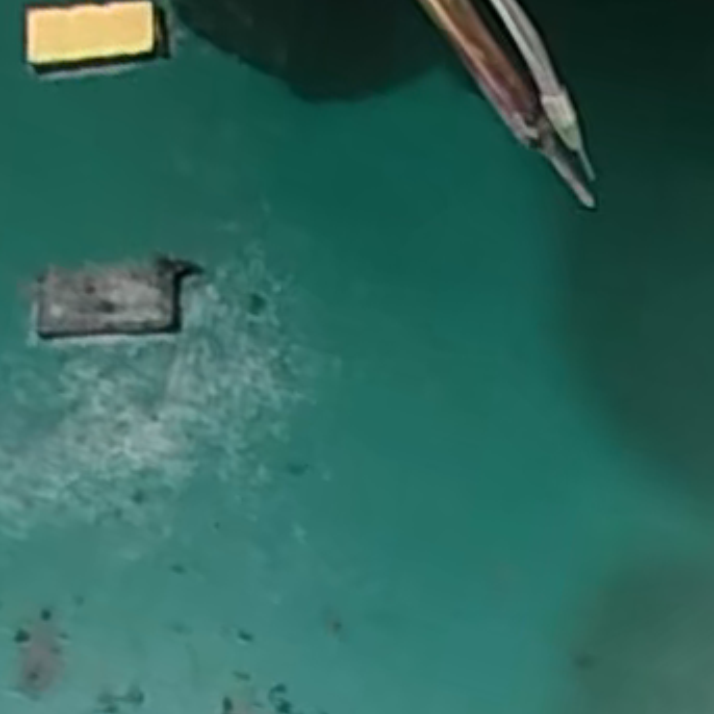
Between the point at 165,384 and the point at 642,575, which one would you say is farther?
the point at 165,384

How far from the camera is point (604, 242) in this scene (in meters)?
0.302

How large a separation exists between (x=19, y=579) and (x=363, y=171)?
12.2 centimetres

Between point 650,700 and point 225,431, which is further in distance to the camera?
point 225,431

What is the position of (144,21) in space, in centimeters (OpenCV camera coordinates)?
(-5.0, -7.9, 34.2)

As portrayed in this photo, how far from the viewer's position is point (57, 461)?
296 mm

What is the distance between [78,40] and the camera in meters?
0.340

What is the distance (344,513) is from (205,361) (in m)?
0.048

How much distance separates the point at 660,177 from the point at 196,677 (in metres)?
0.151

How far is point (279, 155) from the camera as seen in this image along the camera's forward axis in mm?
326

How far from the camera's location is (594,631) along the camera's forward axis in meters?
0.266

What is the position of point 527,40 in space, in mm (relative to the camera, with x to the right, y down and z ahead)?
(31, -55, 246)

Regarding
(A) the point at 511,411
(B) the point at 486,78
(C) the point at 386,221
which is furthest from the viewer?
(C) the point at 386,221

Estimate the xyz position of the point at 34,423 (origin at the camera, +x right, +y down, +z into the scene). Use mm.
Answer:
(-71, 15, 302)

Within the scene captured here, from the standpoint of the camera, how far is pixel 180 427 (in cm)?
29.8

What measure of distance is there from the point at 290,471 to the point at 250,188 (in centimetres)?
7.2

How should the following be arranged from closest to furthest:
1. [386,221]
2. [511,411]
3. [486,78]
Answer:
[486,78] < [511,411] < [386,221]

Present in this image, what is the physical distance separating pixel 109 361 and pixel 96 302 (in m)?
0.013

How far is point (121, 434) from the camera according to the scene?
29.9cm

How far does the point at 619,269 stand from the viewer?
0.978 ft

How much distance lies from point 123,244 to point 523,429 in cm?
10.2

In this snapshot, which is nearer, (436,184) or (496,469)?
(496,469)

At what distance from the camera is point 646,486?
276mm
